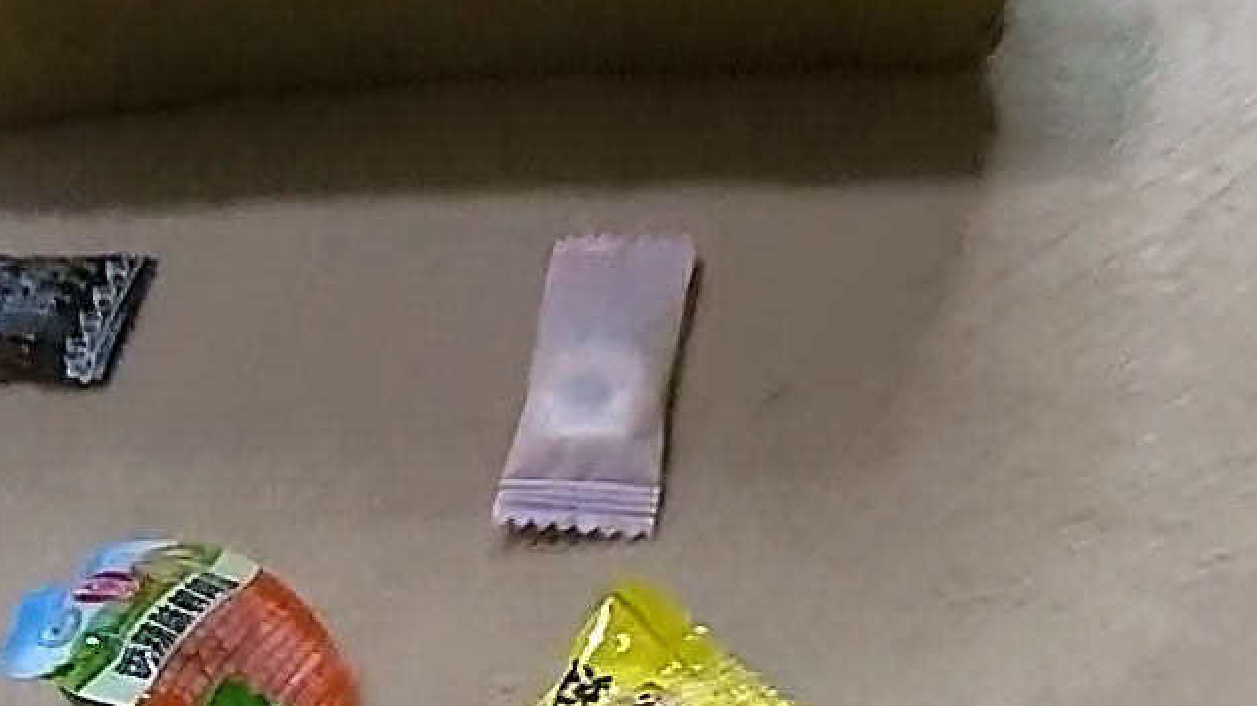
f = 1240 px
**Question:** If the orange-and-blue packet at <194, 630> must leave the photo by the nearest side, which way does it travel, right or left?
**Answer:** left

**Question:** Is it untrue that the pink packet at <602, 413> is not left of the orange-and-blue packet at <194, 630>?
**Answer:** no

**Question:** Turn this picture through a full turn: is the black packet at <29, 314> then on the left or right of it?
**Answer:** left

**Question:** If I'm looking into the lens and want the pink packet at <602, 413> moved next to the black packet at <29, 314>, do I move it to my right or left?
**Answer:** right

